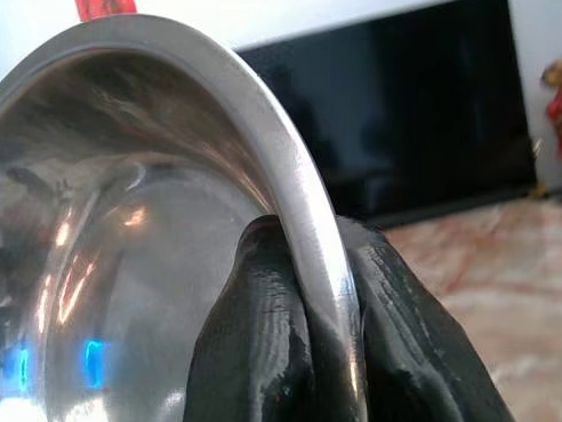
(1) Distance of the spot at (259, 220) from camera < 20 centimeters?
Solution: Yes
